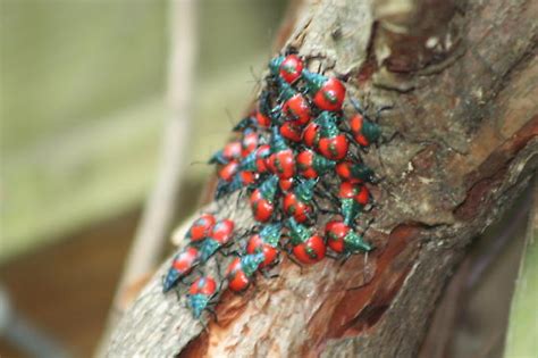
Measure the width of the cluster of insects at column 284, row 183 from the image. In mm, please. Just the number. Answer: 24
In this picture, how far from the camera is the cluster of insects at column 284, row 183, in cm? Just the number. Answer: 18.5
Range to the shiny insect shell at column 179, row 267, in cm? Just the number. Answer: 18.8
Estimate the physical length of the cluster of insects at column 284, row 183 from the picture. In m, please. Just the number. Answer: 0.037
